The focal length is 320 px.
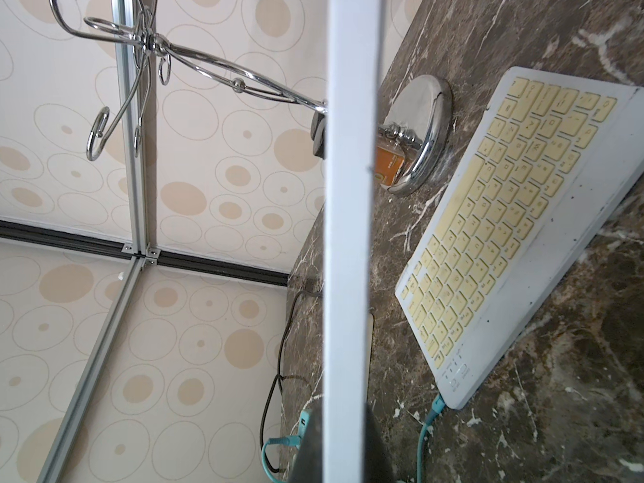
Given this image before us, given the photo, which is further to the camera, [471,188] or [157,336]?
[157,336]

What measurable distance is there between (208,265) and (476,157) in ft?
2.746

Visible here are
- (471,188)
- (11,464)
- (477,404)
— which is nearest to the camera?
(477,404)

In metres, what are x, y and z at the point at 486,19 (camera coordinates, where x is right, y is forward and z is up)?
(0.174, 0.326, 0.217)

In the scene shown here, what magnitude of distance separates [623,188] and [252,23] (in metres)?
0.572

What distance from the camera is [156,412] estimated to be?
74.5 cm

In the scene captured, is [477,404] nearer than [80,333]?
Yes

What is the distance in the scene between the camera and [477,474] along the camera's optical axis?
0.773ft

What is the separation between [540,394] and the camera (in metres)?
0.202

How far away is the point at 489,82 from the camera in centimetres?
30.4

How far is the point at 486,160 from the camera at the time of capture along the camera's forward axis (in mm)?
282

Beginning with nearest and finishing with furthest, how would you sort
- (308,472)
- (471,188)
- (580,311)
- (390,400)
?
(308,472), (580,311), (471,188), (390,400)

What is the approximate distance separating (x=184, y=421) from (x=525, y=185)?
0.810m

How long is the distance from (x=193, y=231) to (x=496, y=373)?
83.0cm

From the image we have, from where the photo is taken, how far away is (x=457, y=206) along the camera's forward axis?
1.009 feet

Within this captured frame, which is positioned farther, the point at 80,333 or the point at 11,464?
the point at 80,333

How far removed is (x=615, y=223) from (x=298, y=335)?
2.186 ft

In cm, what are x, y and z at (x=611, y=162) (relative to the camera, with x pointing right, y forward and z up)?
(17.2, 18.0, 4.3)

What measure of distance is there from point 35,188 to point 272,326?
643mm

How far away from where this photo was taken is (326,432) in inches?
2.17

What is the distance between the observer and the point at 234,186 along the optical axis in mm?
800

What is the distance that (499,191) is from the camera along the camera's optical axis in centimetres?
26.1

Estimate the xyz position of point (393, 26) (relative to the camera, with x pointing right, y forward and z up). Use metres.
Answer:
(0.125, 0.547, 0.346)
